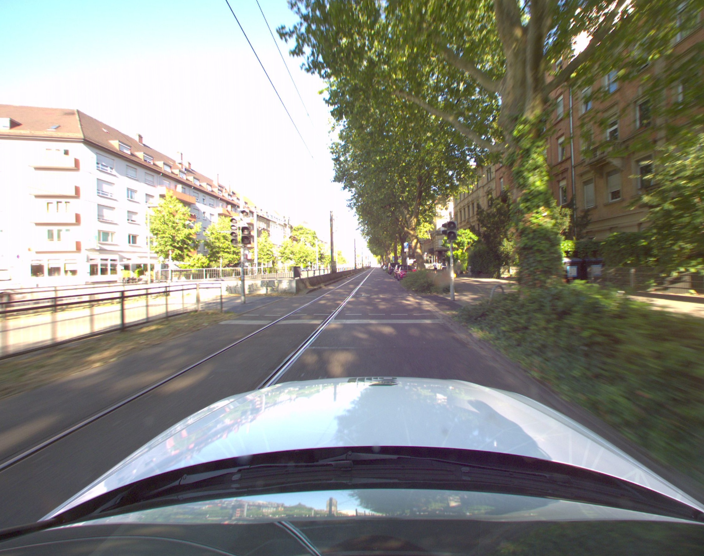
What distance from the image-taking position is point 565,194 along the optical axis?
24282 mm

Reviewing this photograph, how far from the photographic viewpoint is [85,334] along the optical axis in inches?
241

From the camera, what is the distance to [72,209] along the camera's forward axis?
33.3 meters

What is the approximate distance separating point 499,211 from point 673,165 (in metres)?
11.4

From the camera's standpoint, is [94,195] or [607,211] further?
[94,195]

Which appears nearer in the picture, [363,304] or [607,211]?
[363,304]

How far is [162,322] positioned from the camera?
7321mm

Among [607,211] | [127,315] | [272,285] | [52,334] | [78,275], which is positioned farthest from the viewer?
[78,275]

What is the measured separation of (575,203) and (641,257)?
1373cm

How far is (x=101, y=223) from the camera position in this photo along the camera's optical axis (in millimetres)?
35570

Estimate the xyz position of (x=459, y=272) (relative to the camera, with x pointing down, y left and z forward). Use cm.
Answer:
(-55, -1099, 2997)

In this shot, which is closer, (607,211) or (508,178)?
(508,178)

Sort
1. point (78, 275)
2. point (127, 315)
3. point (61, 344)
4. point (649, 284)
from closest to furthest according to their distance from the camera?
1. point (61, 344)
2. point (127, 315)
3. point (649, 284)
4. point (78, 275)

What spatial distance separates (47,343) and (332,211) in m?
26.7

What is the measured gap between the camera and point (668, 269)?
9.36m

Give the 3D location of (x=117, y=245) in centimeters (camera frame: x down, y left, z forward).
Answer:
(-396, 2795, 3778)

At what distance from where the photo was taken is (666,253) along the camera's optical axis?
355 inches

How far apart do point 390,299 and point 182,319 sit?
7614 mm

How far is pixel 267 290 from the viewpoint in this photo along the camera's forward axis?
1670 cm

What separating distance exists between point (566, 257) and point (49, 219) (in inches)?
1811

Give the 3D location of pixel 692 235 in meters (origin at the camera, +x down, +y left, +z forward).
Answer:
(-1.20, -9.95, 8.21)

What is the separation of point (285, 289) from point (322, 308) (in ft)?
23.6

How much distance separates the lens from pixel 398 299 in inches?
492
